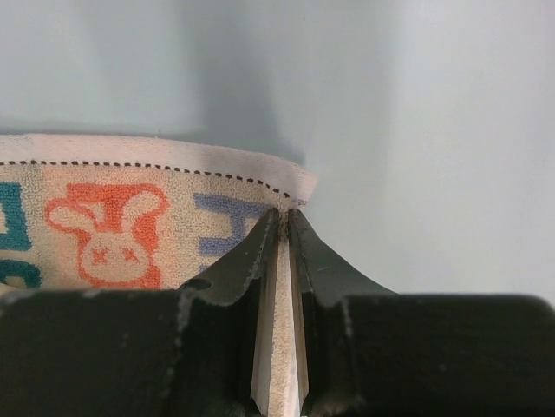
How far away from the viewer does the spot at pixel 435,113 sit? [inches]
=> 6.8 inches
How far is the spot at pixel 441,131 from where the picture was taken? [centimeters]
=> 17.6 centimeters
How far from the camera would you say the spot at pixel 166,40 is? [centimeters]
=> 16.3 centimeters
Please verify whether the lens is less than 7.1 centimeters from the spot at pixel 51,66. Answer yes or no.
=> no
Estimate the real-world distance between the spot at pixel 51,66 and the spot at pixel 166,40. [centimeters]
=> 5.8 centimeters
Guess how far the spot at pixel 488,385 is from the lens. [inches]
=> 1.4 inches
